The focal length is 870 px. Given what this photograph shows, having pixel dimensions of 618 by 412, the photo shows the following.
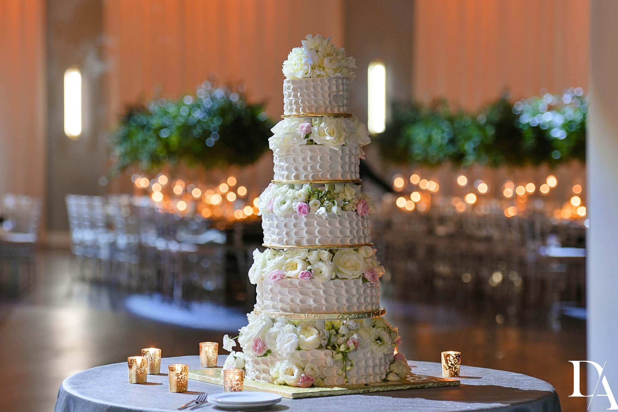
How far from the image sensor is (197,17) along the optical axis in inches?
695

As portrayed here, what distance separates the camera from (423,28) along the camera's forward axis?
17.2 m

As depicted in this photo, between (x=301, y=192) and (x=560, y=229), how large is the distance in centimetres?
682

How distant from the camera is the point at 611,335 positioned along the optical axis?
151 inches

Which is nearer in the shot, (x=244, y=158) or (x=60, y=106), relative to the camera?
(x=244, y=158)

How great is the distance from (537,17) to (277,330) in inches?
584

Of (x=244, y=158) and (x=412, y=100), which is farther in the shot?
(x=412, y=100)

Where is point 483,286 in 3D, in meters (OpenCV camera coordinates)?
(2.14, 0.99, 10.79)

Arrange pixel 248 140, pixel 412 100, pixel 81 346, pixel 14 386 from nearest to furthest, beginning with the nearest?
1. pixel 14 386
2. pixel 81 346
3. pixel 248 140
4. pixel 412 100

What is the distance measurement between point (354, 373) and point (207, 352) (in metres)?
0.73

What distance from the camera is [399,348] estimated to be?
689 centimetres

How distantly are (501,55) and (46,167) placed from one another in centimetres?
904

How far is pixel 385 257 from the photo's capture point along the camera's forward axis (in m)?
12.7

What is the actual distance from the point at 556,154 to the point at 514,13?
700cm

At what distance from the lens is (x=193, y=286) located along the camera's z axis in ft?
35.6

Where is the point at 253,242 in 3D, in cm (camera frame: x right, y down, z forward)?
(-62, 41, 977)

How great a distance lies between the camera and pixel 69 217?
16745 millimetres

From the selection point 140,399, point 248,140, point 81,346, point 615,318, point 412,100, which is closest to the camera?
point 140,399

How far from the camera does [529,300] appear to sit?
984cm

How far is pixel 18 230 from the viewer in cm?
1157

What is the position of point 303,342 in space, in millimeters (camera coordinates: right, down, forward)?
(-20, 482, 3084)

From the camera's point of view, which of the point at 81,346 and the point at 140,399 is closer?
the point at 140,399

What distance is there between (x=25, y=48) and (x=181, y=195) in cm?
506
